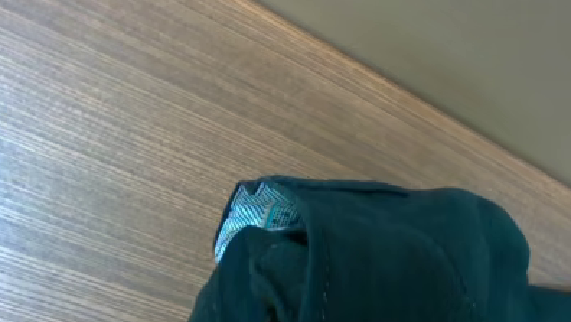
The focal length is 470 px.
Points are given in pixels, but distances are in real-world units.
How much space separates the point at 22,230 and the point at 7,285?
0.03 metres

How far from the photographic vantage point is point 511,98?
14.57 inches

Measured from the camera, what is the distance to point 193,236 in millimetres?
308

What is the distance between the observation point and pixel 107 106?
318mm

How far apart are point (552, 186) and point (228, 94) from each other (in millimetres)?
321

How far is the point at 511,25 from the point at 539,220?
20.0 cm

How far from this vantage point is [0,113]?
0.964 ft

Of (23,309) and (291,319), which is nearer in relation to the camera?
(291,319)

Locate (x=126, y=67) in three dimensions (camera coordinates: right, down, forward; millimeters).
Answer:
(-111, -65, 331)

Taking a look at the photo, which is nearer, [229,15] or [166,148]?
[166,148]

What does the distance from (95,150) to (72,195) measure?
0.03 meters

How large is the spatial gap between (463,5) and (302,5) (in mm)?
125

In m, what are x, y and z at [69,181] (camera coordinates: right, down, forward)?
(-0.133, 0.013, 0.294)

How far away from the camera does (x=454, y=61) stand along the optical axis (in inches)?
14.13

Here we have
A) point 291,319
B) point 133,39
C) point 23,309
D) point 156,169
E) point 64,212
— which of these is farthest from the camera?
point 133,39

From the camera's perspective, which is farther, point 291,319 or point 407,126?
point 407,126

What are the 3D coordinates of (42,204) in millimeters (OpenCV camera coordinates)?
(-145, 26, 284)

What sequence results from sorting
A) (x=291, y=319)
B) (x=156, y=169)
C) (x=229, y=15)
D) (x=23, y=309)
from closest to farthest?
(x=291, y=319), (x=23, y=309), (x=156, y=169), (x=229, y=15)

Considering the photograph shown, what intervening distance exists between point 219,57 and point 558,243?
343mm

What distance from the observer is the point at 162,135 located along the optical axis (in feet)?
1.06

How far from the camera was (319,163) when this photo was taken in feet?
1.17

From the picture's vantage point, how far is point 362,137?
0.38 meters

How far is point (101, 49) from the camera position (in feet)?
1.08
